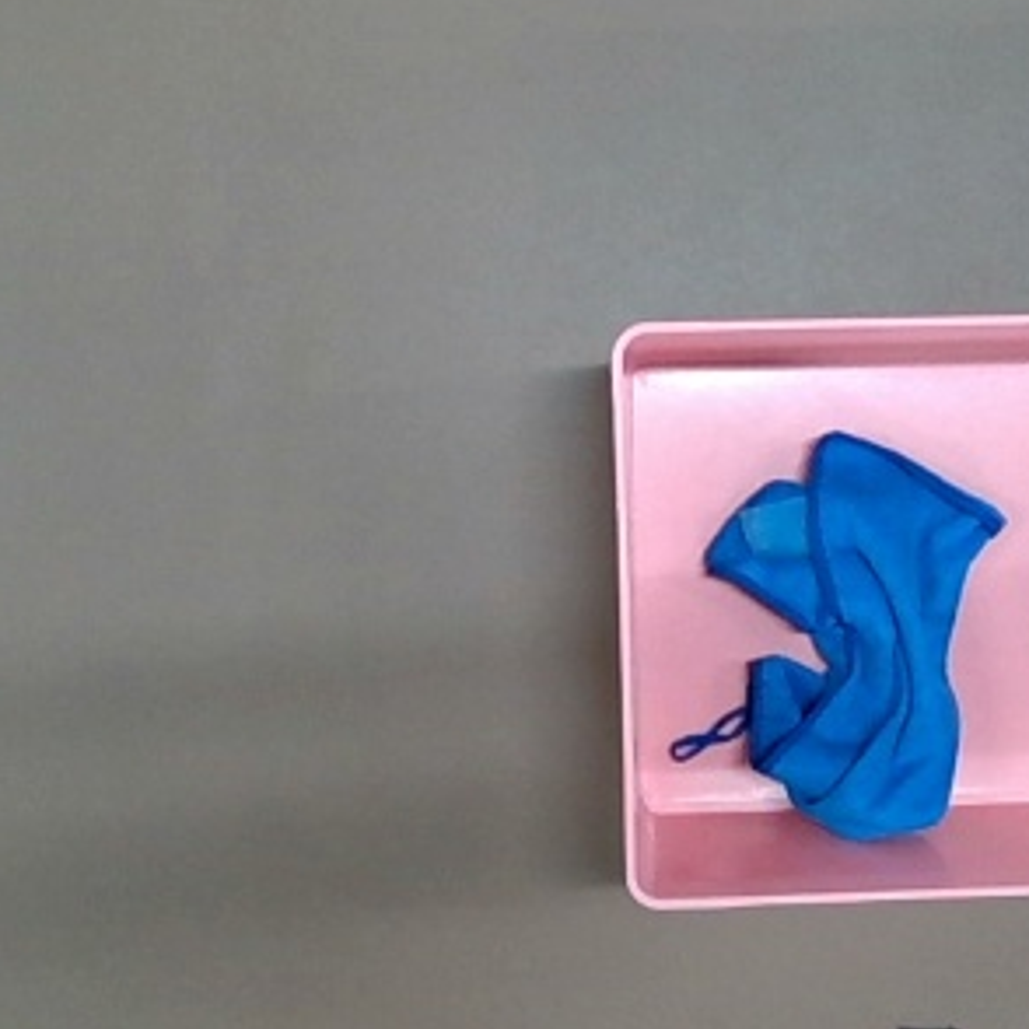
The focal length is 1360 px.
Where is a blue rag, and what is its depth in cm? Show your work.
Pixel: (862, 551)
Edges: (802, 811), (872, 447)
Size in the image = √((872 − 802)² + (811 − 447)²) = 371 px
Real size ≈ 17.1 cm
Distance from the camera = focal length × real size / size in the image = 1360 × 17.1 / 371 = 62.7 cm
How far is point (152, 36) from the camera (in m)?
0.620
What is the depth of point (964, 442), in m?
0.640
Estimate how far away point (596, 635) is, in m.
0.651
